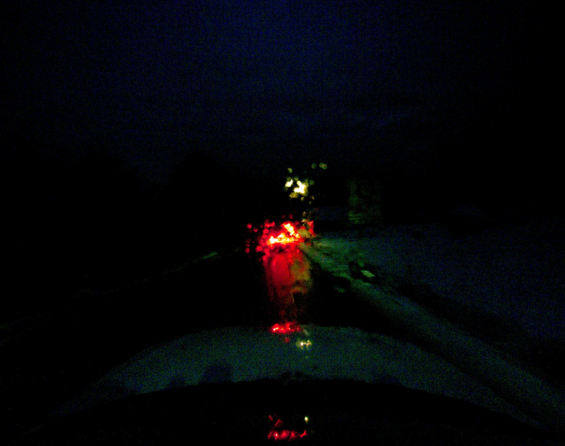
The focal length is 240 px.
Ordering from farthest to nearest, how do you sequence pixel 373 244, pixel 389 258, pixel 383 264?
pixel 373 244
pixel 389 258
pixel 383 264

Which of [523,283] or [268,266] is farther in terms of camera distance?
[268,266]

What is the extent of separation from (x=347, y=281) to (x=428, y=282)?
266cm

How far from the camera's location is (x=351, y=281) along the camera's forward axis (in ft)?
25.5

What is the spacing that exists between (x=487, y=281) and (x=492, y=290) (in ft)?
3.22

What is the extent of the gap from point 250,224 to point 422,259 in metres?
63.7

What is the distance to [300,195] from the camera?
26.8 m

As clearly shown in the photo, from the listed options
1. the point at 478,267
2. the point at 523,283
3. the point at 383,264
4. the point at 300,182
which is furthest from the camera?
the point at 300,182

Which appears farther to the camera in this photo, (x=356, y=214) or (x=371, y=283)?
(x=356, y=214)

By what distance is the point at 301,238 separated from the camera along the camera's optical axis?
27.0 meters

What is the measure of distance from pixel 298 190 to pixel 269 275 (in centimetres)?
1917

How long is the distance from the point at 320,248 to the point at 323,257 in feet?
24.0

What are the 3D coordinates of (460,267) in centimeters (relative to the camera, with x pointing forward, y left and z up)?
(946, -689, -171)

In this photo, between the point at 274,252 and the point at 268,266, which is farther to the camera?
the point at 274,252

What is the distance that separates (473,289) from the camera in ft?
22.5

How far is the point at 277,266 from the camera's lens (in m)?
11.1

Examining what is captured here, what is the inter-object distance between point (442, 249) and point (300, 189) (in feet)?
50.3

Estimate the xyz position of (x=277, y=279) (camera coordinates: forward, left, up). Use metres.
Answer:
(7.99, 0.17, -1.85)

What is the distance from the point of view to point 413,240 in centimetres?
2064

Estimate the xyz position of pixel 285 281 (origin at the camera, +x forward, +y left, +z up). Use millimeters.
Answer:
(7720, -115, -1845)

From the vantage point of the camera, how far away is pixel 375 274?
8.49 meters

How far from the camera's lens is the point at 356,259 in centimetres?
1349

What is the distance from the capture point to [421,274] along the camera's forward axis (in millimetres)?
9134
